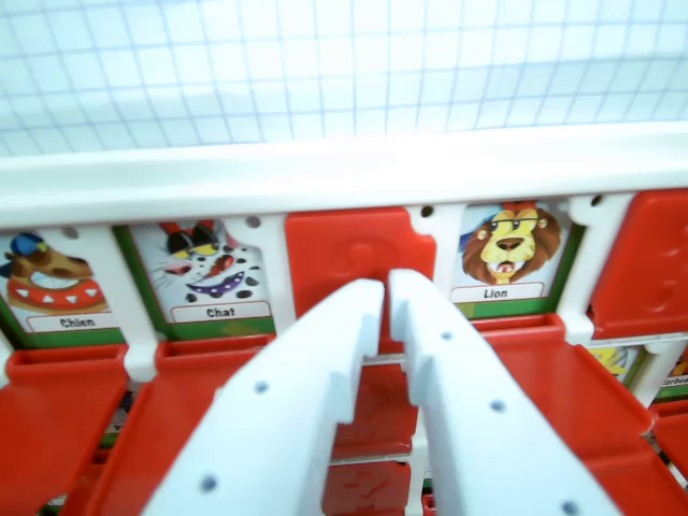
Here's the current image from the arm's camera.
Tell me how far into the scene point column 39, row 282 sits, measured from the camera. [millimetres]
77mm

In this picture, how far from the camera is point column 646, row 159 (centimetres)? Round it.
6cm

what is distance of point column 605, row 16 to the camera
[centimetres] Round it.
5cm

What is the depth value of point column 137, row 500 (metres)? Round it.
0.06m

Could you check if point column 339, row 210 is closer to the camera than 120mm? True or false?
true

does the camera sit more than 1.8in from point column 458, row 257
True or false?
true

